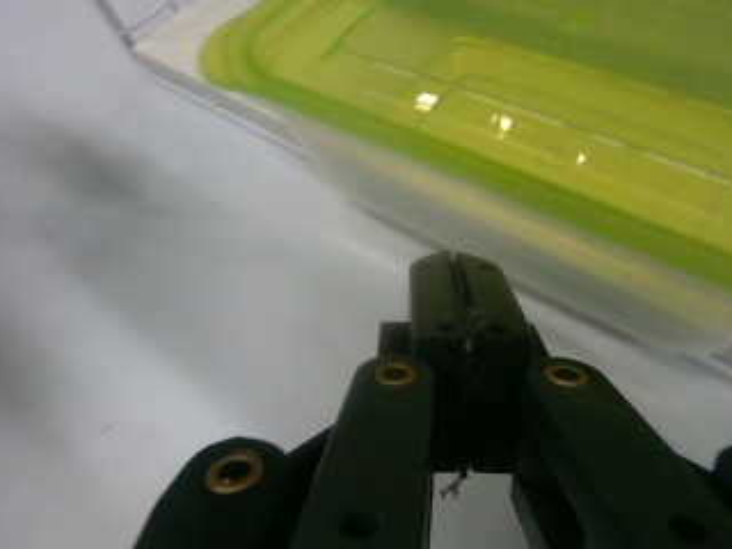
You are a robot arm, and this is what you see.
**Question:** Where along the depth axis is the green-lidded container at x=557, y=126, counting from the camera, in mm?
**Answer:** 158 mm.

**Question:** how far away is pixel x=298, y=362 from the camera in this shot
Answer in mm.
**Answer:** 148 mm from the camera.

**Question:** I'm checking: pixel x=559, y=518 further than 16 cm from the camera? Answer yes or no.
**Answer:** no

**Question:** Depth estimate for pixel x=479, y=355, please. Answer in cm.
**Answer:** The depth is 7.4 cm.

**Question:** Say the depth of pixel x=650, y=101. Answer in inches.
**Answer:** 6.1 in from the camera.

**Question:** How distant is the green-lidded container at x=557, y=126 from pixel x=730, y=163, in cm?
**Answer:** roughly 5.2 cm

